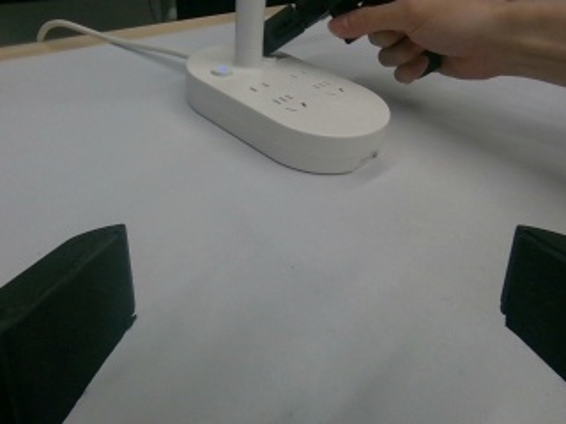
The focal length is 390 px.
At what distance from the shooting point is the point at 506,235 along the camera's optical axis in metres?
0.235

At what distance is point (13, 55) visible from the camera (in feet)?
1.156

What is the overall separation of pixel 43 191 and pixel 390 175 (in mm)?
221

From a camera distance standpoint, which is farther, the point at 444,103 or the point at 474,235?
the point at 444,103

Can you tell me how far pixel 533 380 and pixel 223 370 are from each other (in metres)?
0.133

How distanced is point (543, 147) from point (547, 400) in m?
0.237

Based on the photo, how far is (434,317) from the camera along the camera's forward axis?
18.5cm

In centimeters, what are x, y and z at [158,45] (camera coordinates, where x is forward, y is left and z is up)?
(41.2, 13.5, 18.1)

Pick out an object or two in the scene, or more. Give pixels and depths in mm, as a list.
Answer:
- small button (220, 73): 293 mm

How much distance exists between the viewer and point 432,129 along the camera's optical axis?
1.069 feet

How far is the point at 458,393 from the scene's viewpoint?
0.158m

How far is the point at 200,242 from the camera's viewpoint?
0.206 metres

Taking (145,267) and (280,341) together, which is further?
(145,267)

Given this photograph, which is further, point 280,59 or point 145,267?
point 280,59

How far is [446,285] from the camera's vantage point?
0.658 feet

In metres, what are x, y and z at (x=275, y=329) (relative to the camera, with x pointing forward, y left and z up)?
(0.171, 0.004, -0.052)

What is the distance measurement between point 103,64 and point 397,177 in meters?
0.288

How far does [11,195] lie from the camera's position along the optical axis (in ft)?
0.716
